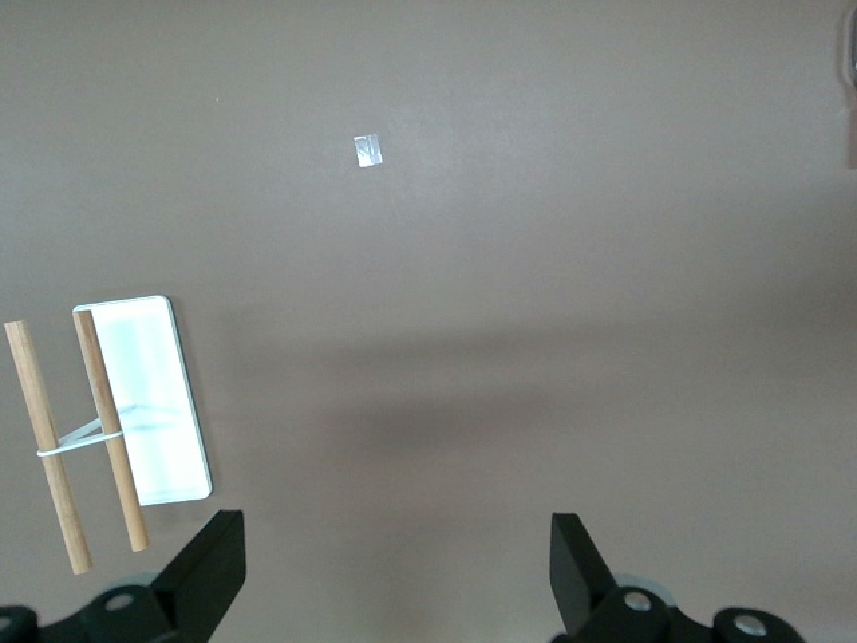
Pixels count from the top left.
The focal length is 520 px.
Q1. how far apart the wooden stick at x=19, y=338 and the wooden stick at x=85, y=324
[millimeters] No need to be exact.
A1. around 48 millimetres

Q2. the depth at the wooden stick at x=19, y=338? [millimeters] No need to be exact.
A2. around 441 millimetres

